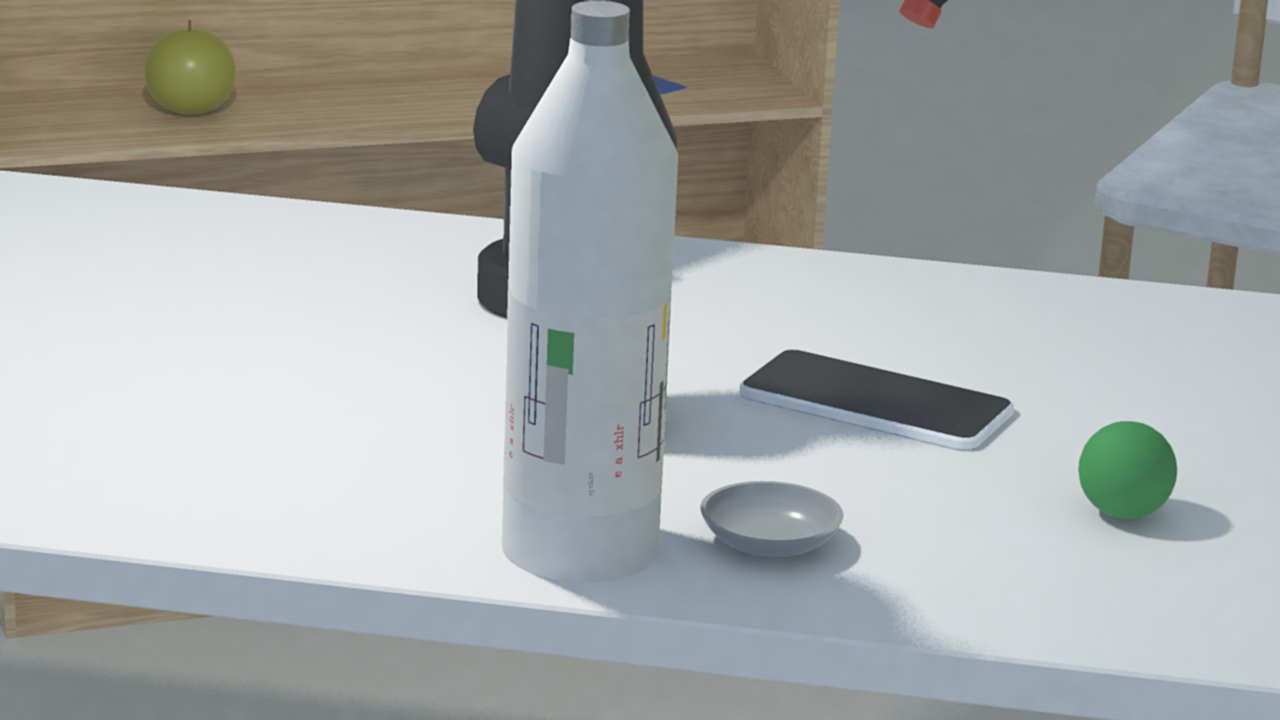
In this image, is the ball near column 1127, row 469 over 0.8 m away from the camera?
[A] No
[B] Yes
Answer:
[B] Yes
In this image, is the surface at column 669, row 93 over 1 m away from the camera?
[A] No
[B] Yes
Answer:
[B] Yes
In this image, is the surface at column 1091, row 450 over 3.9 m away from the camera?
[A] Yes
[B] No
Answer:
[B] No
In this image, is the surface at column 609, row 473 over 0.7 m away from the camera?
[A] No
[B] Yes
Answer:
[B] Yes
